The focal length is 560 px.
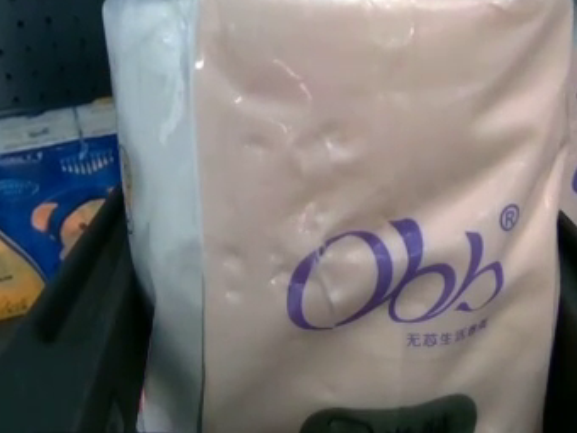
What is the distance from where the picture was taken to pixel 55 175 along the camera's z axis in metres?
0.33

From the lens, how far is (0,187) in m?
0.33

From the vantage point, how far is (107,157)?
34.0 cm

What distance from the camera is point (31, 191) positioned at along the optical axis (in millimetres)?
335

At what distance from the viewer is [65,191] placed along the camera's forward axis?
344 mm

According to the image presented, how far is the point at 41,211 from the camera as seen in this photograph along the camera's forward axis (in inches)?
13.67

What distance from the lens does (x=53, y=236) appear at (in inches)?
14.36

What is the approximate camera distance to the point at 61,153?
0.33m

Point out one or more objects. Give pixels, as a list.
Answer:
- tall beige tissue pack (387, 104)
